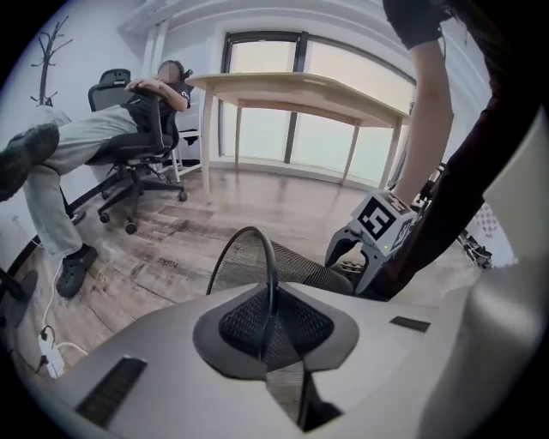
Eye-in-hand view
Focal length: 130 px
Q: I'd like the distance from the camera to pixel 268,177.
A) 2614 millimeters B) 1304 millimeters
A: B)
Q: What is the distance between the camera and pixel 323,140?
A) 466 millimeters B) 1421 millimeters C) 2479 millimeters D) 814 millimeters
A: B)
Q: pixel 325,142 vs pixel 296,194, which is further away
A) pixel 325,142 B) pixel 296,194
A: A)
